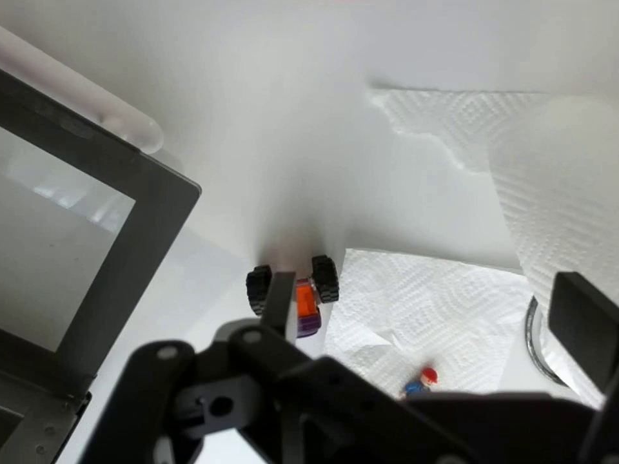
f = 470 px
The point at (x=480, y=194) has a depth from the camera of 33 cm.
The depth of the loose sheet at (x=438, y=303) is 35 cm.
The depth of the point at (x=445, y=319) is 35 cm.
The range from the camera to the point at (x=427, y=78) is 31 cm.
Judging by eye, the point at (x=577, y=357) is 14 cm from the camera.
The point at (x=587, y=222) has a depth from the camera of 26 cm.
From where the picture was taken, the point at (x=458, y=307) is about 35 cm away.
